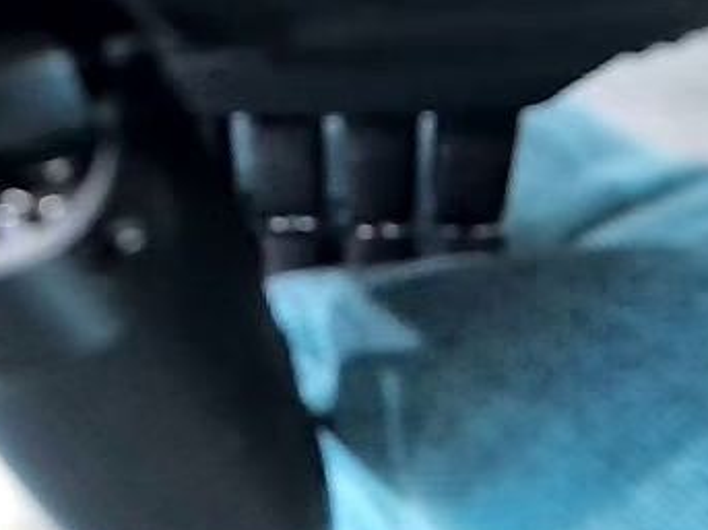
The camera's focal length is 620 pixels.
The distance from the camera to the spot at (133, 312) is 6.2 cm.
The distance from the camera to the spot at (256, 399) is 7.4 cm.
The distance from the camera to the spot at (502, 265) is 9.8 cm.
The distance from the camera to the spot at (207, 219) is 6.6 cm.
